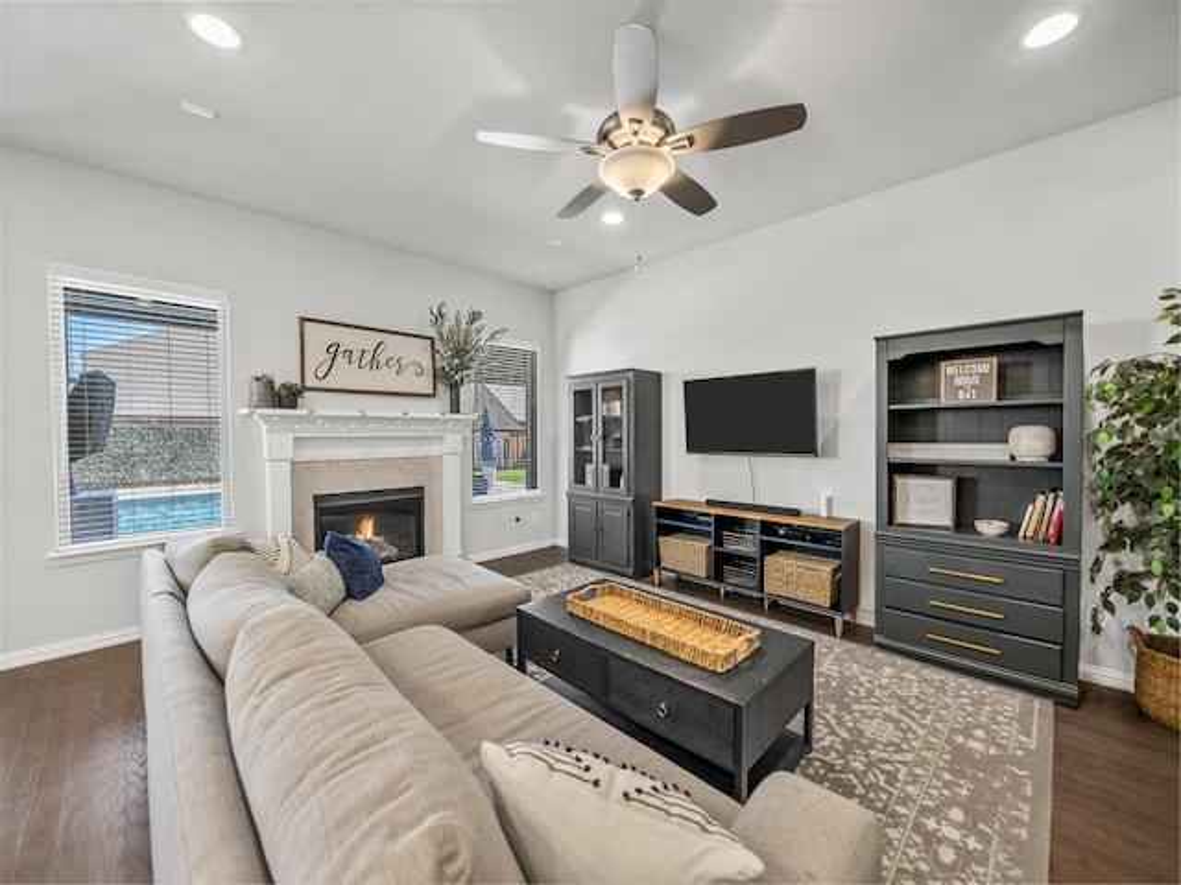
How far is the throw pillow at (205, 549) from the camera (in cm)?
204.1
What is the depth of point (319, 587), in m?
2.405
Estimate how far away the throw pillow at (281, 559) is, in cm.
267.4
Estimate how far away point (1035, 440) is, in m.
2.680
